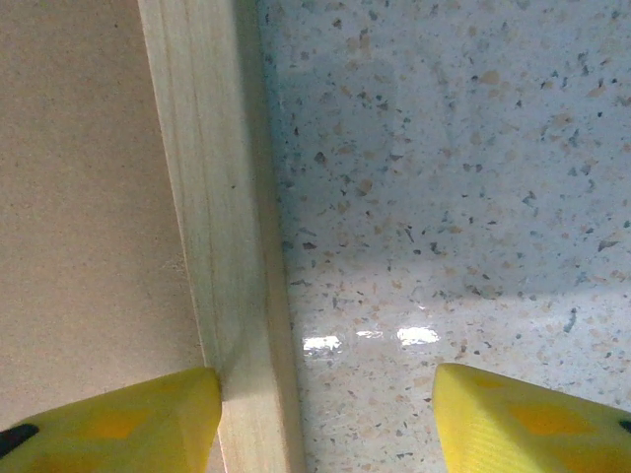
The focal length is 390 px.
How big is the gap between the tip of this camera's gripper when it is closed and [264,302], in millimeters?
24

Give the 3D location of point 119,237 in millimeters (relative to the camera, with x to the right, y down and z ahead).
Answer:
(-55, -1, 108)

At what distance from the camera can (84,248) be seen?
109mm

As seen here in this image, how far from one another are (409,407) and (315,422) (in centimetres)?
3.1

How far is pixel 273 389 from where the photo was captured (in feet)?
0.329

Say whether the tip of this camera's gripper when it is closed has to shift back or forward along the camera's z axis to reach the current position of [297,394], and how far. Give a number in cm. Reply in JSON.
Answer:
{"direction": "forward", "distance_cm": 2.7}

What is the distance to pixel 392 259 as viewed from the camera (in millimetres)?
108

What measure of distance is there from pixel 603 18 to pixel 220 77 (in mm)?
90

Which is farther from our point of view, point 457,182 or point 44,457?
point 457,182

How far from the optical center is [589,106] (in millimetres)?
95

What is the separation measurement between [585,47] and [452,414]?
0.091 m

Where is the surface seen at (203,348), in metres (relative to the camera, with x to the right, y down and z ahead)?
(-0.030, 0.029, 0.103)

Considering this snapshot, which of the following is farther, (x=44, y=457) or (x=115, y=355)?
(x=115, y=355)

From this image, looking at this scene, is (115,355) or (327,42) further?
(115,355)

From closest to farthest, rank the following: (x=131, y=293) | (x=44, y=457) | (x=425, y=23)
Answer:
1. (x=44, y=457)
2. (x=425, y=23)
3. (x=131, y=293)

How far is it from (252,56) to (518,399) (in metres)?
0.092

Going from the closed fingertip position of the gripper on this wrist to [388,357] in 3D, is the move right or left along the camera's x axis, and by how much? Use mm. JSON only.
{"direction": "right", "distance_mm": 20}

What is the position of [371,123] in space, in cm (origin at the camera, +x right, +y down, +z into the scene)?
(1.4, -3.0, 9.8)

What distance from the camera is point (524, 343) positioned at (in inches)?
4.46

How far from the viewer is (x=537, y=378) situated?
0.117m

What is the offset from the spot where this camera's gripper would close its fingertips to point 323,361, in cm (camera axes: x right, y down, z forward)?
(0.1, 0.2, 2.5)

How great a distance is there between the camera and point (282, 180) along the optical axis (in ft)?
0.339

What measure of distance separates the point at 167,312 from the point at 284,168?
2.15 inches

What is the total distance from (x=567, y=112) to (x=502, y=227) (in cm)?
3.2

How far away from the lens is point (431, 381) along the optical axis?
119 millimetres

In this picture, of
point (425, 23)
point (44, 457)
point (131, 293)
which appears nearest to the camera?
point (44, 457)

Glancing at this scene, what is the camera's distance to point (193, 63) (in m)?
0.088
